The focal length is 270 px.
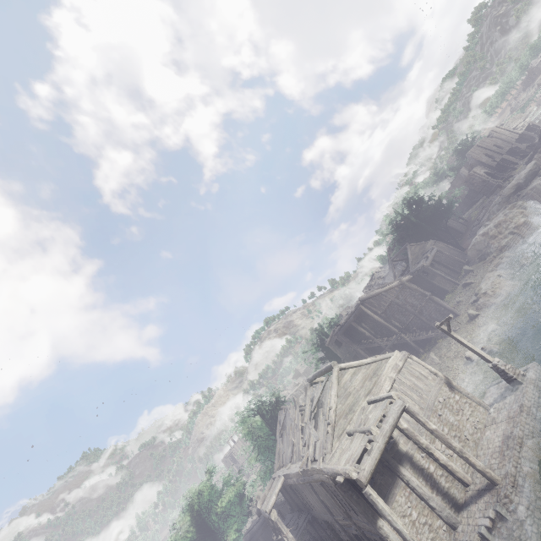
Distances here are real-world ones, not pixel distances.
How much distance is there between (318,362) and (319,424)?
26.1 m

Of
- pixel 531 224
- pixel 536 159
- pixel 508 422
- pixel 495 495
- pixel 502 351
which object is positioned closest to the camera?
pixel 495 495

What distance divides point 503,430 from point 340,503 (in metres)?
9.42

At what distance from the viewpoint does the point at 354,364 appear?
56.3 ft

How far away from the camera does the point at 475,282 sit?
106 feet

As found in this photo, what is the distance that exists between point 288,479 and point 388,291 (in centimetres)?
2274

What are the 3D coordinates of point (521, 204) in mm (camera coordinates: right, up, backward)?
(34630, 9169, -37375)

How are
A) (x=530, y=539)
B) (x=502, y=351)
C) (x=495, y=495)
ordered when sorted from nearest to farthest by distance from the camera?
(x=530, y=539) → (x=495, y=495) → (x=502, y=351)

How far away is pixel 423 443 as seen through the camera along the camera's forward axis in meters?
14.6

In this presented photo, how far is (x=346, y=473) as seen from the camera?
38.9 feet

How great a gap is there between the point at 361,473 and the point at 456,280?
3554cm

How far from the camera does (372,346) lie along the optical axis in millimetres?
32094

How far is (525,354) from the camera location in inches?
711

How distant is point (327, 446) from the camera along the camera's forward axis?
1423 centimetres

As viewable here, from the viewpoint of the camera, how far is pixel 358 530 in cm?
1390

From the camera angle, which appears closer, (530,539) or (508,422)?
(530,539)

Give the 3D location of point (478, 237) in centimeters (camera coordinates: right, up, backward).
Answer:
(2728, 439, -3556)

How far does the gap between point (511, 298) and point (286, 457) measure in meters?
24.5

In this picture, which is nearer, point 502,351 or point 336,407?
point 336,407

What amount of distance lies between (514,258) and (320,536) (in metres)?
33.0

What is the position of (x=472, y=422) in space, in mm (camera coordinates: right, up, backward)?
(12010, -9001, -16047)

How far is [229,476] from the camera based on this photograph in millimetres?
30297

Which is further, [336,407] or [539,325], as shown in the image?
[539,325]
